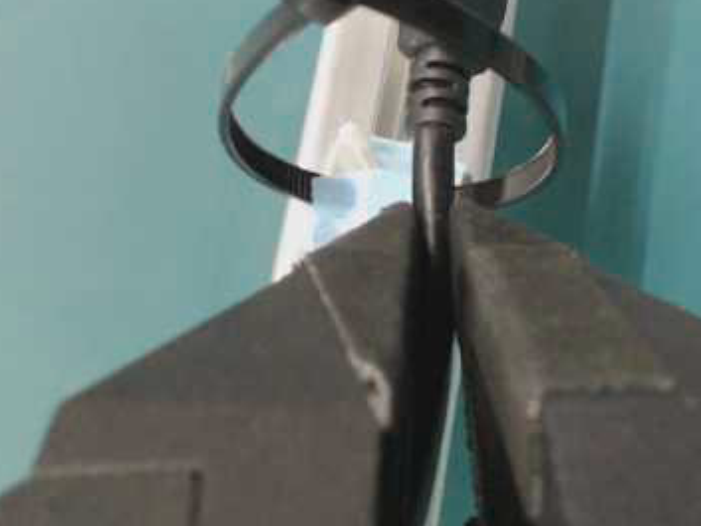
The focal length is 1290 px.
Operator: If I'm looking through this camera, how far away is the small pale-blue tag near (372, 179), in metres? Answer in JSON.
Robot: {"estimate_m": 0.180}
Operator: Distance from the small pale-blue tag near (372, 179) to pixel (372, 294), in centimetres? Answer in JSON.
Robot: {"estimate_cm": 6.4}
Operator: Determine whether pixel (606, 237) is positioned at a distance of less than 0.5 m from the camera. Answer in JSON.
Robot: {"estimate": true}
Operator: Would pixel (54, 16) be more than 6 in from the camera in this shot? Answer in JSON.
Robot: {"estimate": true}
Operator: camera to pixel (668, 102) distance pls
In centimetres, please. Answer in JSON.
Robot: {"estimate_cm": 23.2}
